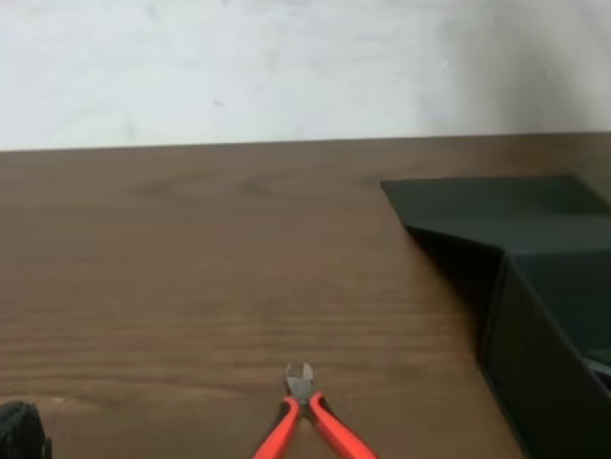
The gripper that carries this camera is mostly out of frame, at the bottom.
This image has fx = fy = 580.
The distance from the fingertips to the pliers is 0.229m.
